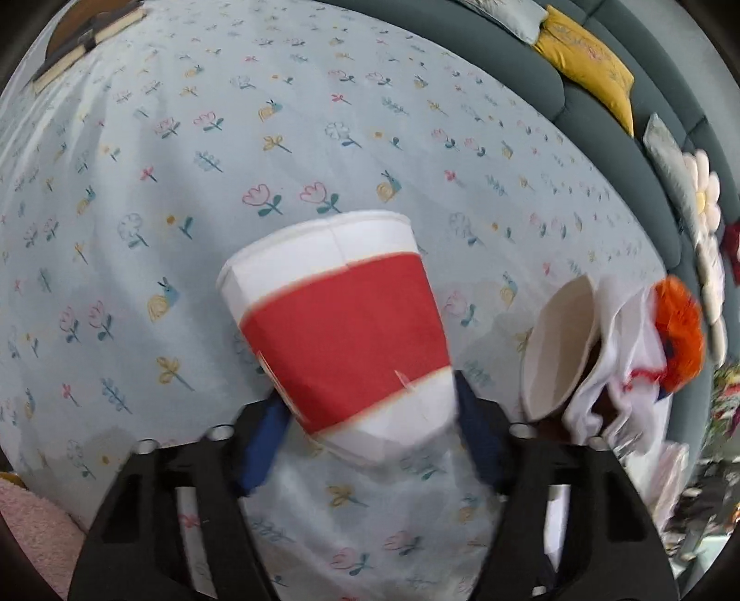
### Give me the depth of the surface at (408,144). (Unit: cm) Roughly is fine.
about 17 cm

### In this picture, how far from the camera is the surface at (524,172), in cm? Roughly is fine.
about 20 cm

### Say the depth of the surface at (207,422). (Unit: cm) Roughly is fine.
about 10 cm

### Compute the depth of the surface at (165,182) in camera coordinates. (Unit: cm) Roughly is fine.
about 12 cm

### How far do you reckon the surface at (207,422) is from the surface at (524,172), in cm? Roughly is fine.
about 28 cm

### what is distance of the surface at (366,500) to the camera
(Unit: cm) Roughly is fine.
about 11 cm

